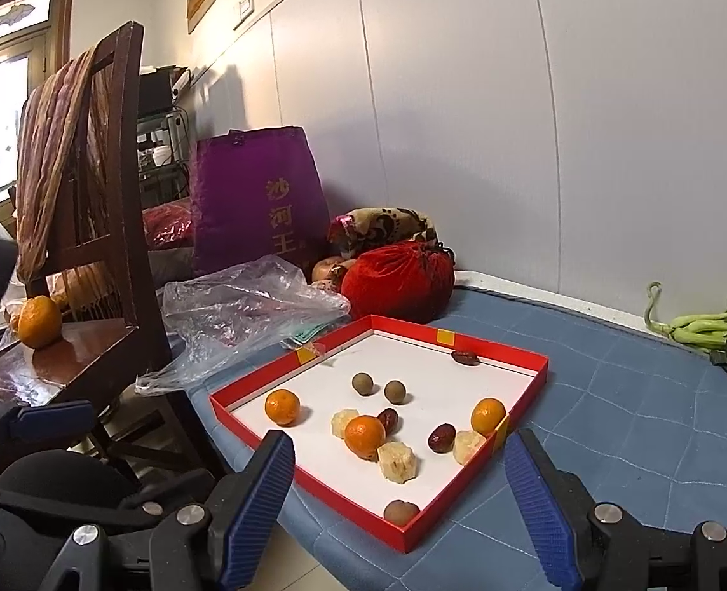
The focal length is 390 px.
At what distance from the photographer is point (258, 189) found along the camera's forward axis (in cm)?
62.9

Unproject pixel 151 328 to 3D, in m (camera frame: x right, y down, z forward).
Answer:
(-0.309, 0.041, 0.510)

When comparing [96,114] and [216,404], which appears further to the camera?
[96,114]

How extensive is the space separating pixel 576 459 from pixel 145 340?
0.543m

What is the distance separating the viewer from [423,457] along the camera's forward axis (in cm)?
29.8

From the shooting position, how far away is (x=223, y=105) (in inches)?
49.97

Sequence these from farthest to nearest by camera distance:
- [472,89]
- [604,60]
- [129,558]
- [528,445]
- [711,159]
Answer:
[472,89]
[604,60]
[711,159]
[528,445]
[129,558]

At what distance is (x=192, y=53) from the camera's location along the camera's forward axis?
1398mm

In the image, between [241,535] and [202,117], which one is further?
[202,117]

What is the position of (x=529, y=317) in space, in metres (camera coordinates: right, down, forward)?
(0.226, 0.027, 0.502)

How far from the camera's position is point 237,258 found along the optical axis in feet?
2.174

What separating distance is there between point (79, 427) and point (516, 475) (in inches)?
8.18

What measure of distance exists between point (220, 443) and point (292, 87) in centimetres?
89.7

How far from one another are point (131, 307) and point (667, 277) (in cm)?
73.7

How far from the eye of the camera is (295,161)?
0.660m

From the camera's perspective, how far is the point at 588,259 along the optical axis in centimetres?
50.4

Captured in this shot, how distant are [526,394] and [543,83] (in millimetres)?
439

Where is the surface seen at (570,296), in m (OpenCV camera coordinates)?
(0.318, -0.004, 0.546)

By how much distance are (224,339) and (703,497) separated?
0.580m

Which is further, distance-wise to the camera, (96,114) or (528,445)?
(96,114)

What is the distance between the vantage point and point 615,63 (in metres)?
0.372

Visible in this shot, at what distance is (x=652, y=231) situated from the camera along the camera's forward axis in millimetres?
415

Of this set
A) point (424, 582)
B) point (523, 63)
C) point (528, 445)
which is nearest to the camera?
point (528, 445)
